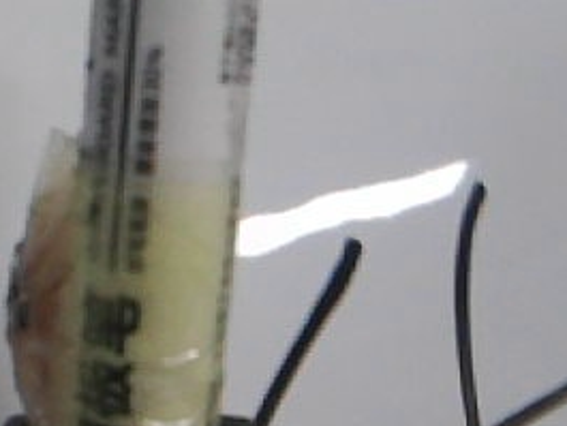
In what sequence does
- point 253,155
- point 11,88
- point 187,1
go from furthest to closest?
point 253,155, point 11,88, point 187,1

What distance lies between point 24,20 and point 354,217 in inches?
2.91

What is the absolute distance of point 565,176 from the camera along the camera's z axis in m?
0.237

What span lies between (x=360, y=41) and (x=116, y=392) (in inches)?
4.63

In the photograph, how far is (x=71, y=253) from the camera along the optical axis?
99 millimetres

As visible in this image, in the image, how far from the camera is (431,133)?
21.3 centimetres

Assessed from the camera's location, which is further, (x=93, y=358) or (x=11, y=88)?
(x=11, y=88)

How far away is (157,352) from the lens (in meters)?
0.098

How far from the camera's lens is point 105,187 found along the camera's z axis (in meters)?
0.095

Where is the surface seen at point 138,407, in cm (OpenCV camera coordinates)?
(-1.4, 1.9, 10.0)

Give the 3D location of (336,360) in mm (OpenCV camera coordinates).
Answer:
(10, 27, 199)

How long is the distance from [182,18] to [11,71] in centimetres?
7.7

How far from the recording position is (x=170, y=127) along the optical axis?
93 mm

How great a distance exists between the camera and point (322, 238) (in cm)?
19.7

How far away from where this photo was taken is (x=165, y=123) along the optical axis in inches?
3.68

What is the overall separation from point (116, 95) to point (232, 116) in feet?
0.035

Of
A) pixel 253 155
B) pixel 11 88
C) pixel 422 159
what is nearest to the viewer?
pixel 11 88

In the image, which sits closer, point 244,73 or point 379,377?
point 244,73

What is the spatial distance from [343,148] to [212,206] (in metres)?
0.105

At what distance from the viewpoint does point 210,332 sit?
0.332 feet

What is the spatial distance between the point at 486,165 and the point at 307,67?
0.161 feet

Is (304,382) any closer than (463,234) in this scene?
Yes

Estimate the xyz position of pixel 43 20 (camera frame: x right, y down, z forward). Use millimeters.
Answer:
(-37, -30, 162)
